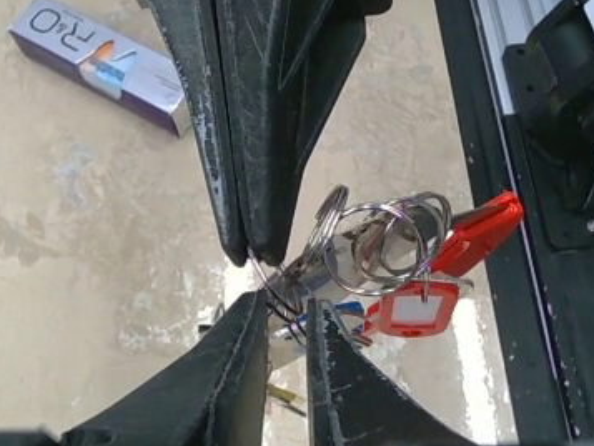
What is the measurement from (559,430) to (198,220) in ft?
1.06

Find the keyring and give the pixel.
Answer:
(366,227)

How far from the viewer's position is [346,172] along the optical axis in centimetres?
55.8

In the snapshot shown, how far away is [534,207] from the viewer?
1.731ft

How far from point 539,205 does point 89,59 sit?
407 mm

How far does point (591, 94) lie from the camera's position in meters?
0.43

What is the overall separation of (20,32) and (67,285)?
238 millimetres

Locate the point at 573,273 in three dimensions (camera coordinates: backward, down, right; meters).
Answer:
(-0.506, 0.040, 0.219)

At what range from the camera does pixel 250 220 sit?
146 millimetres

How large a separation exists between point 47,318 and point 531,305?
1.261ft

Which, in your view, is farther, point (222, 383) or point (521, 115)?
point (521, 115)

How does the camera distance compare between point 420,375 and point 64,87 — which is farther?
point 64,87

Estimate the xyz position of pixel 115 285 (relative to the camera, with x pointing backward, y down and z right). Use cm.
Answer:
(-53.2, 5.0, -14.6)

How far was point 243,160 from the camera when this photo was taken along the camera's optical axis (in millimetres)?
142

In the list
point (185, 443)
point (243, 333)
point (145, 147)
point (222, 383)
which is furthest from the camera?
point (145, 147)

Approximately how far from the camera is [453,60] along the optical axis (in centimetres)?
60.0

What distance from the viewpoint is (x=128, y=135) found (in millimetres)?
586

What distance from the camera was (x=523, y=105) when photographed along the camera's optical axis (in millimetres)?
557
